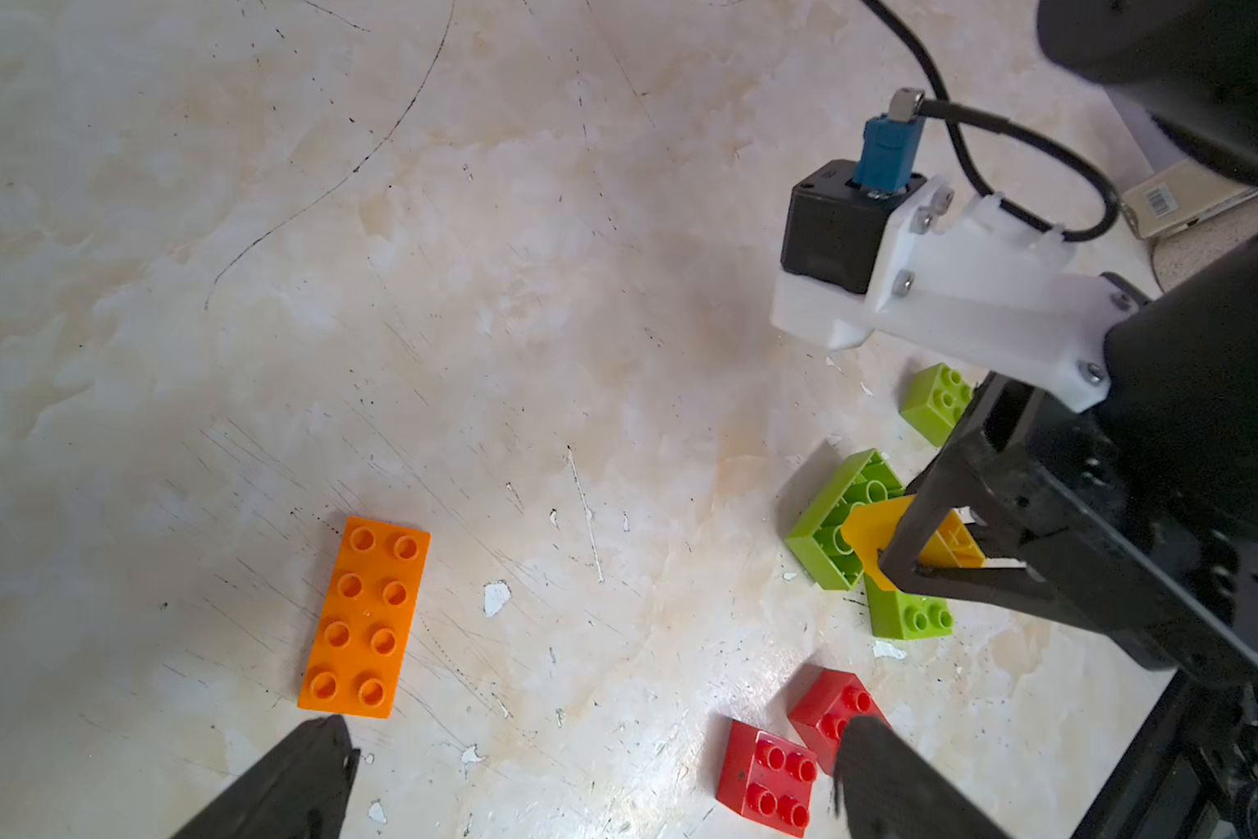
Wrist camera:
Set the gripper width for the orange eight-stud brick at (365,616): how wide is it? I'd put it at 3.2 cm.
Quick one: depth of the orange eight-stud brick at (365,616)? Looks like 20.2 cm.
